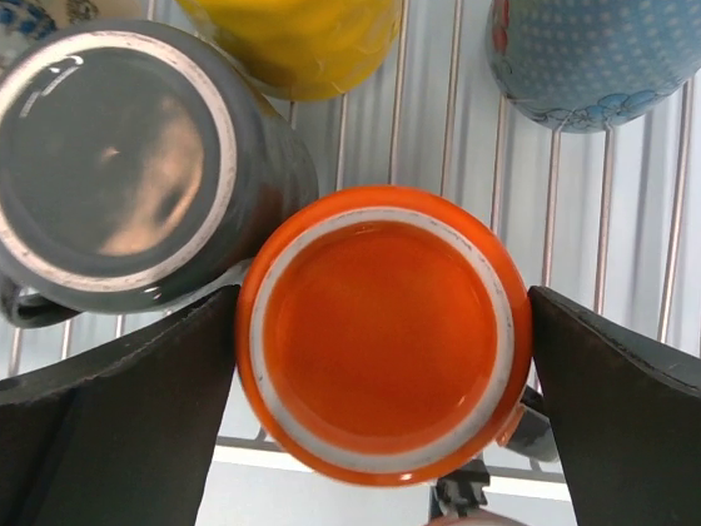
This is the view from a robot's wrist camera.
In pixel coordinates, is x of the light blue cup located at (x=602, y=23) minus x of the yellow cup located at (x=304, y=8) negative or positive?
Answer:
Positive
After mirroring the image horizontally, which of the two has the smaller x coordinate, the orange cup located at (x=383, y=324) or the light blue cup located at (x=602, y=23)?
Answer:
The light blue cup
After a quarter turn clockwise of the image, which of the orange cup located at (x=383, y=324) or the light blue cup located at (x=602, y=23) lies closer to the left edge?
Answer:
The orange cup
